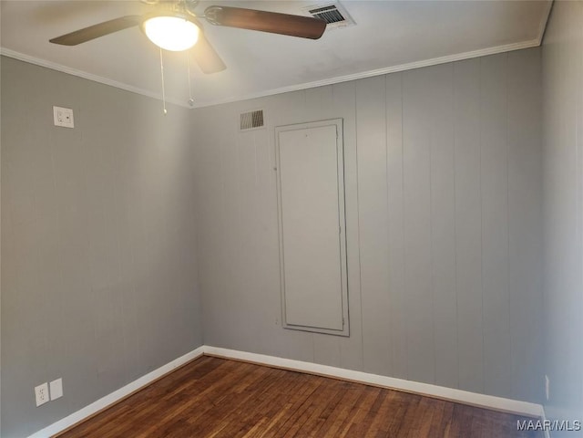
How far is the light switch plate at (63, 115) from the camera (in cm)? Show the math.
Edge pixels: (63, 107), (63, 127)
Real size: about 13.5 cm
Apparent size = 127 - 107 = 20 px
Focal length: about 380 px
Distance = focal length * real size / apparent size = 380 * 13.5 / 20 = 256.5 cm
